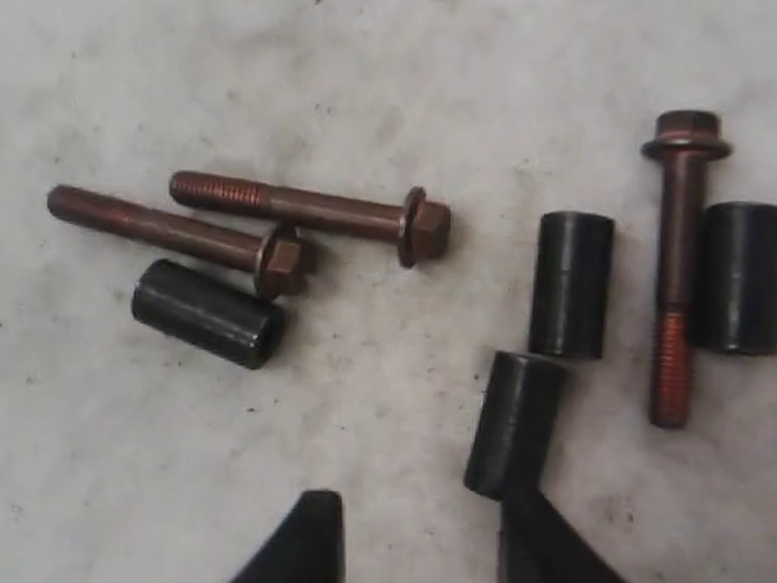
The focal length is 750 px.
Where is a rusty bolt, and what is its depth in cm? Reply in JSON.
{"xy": [279, 260], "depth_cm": 18.3}
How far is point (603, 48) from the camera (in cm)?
19.1
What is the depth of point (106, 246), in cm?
20.6
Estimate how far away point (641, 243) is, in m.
0.187
